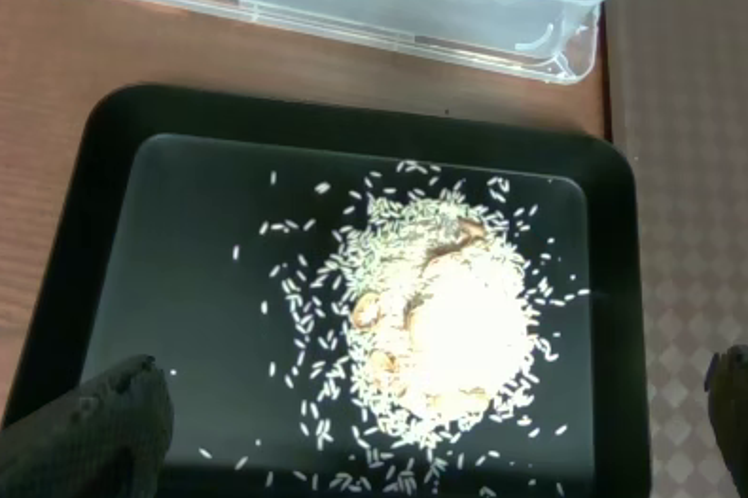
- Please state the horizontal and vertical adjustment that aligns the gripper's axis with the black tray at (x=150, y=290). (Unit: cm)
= left by 13.9, then down by 11.4
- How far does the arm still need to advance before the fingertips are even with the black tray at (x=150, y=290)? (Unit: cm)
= 17.1
